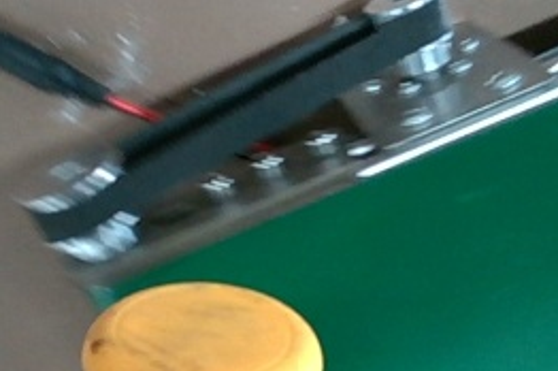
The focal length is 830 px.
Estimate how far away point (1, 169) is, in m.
0.266
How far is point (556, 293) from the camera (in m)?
0.232
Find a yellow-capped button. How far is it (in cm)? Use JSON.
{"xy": [199, 359], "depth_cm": 12.8}
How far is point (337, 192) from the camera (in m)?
0.209
